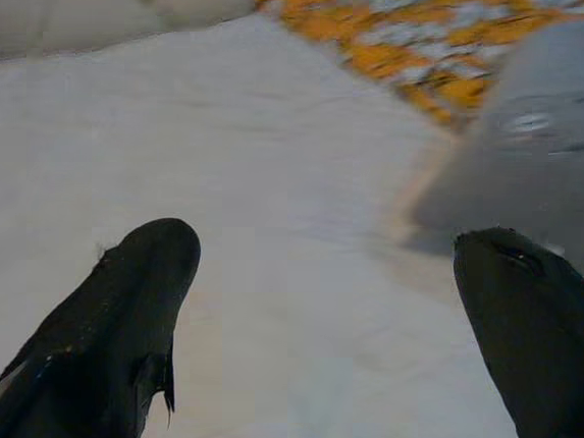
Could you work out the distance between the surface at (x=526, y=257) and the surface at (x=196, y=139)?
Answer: approx 54.4 cm
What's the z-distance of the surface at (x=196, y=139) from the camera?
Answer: Its depth is about 58.1 cm.
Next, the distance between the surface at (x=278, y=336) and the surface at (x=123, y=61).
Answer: It comes to 73.1 cm.
